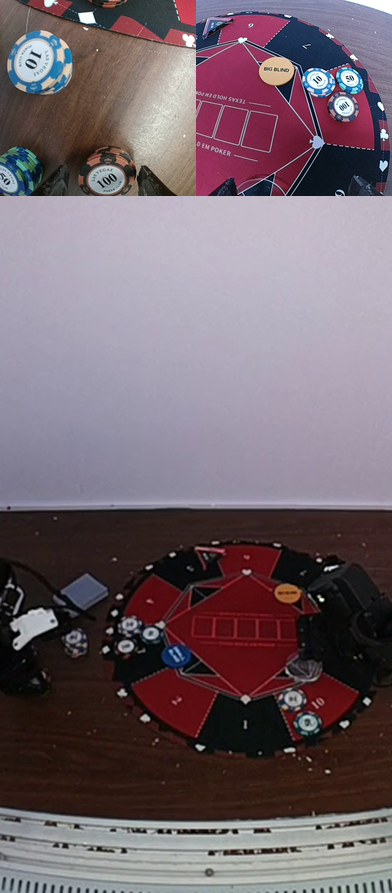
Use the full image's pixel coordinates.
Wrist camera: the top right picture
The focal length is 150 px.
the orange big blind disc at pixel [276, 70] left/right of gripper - Left
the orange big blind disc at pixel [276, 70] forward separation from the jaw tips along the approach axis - 14.6 centimetres
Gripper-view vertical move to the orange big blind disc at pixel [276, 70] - Up
